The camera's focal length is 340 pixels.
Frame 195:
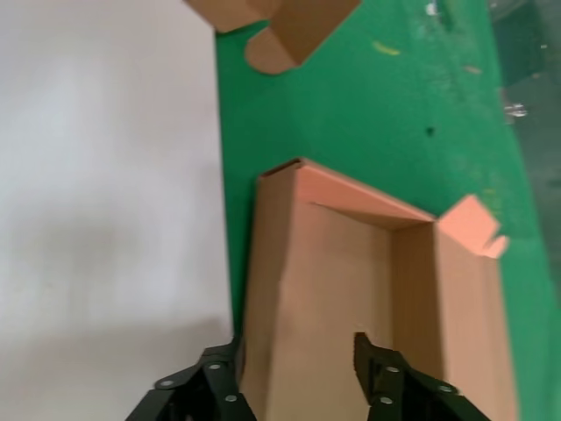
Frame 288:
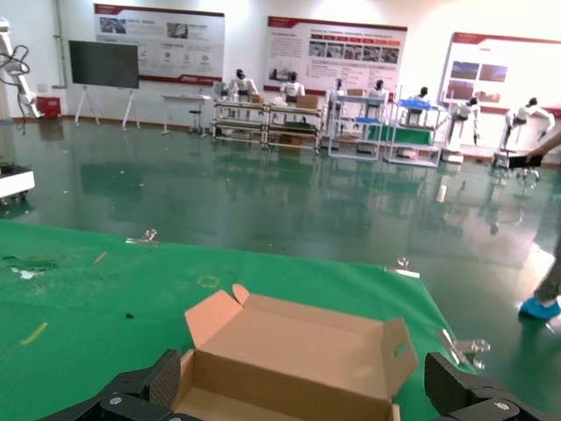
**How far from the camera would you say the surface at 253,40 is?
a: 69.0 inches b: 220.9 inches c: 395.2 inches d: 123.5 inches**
b

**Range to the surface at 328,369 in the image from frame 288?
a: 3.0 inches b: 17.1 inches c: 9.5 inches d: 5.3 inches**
b

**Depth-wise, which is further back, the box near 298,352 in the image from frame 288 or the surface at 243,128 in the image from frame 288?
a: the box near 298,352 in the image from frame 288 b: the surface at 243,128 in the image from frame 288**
b

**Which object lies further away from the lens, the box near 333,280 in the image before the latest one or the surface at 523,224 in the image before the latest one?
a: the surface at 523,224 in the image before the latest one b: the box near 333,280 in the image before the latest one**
a

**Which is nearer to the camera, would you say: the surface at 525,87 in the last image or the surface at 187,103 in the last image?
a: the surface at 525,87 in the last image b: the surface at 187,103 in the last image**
a

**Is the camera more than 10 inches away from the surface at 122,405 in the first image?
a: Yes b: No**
b

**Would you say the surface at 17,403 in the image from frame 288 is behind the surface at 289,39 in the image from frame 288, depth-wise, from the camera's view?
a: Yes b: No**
b

